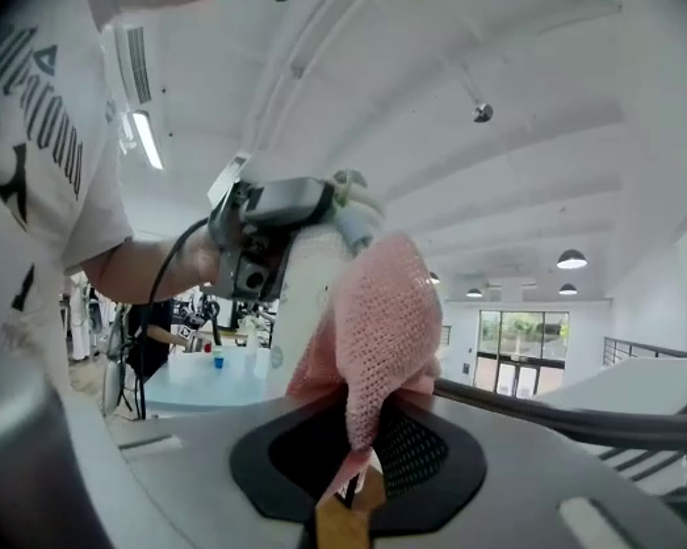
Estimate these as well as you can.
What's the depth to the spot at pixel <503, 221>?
The depth is 344.4 cm.
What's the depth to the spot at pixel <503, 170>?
The depth is 237.8 cm.
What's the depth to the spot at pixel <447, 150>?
The depth is 245.3 cm.
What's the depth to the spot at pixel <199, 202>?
The depth is 402.0 cm.
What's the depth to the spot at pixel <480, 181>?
The depth is 281.0 cm.
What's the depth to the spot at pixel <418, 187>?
The depth is 340.8 cm.
